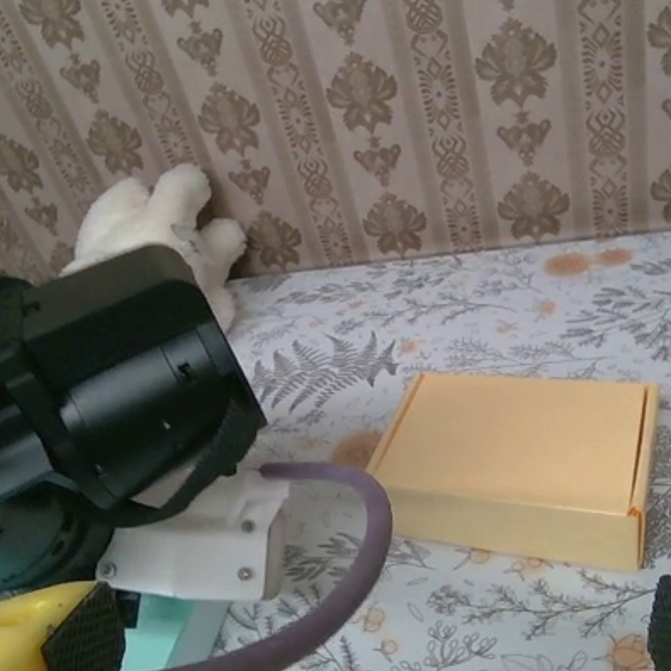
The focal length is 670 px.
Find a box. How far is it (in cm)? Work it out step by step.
Location: (515, 466)
Opposite edges: (378, 449), (650, 478)
Apparent size = √((650 − 378)² + (478 − 449)²) = 274 px
Real size ≈ 15.2 cm
Distance from the camera = focal length × real size / apparent size = 670 × 15.2 / 274 = 37.2 cm
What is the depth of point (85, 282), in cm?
19.9
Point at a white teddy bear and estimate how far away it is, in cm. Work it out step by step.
Location: (133, 216)
Opposite edges: (92, 206), (236, 257)
Apparent size = √((236 − 92)² + (257 − 206)²) = 153 px
Real size ≈ 15.0 cm
Distance from the camera = focal length × real size / apparent size = 670 × 15.0 / 153 = 65.7 cm
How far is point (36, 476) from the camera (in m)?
0.19
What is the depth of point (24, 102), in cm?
70.2
